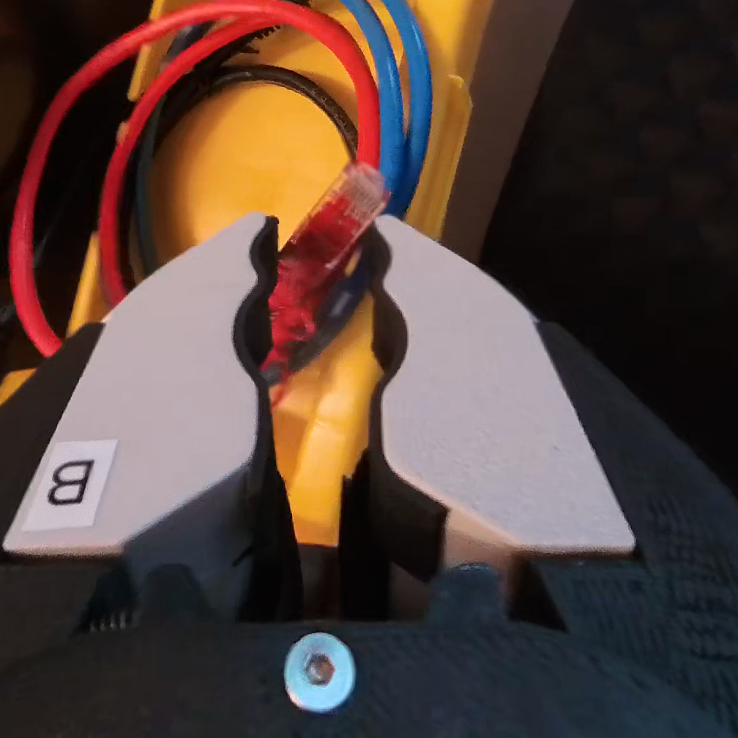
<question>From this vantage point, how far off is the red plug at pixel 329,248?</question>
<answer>about 13 centimeters</answer>
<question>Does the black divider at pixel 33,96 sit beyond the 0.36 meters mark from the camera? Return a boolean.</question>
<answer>false</answer>
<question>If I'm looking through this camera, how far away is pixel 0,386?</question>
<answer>about 19 centimeters</answer>
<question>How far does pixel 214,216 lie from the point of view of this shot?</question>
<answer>about 23 centimeters</answer>
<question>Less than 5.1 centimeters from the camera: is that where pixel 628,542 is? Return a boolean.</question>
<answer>false</answer>
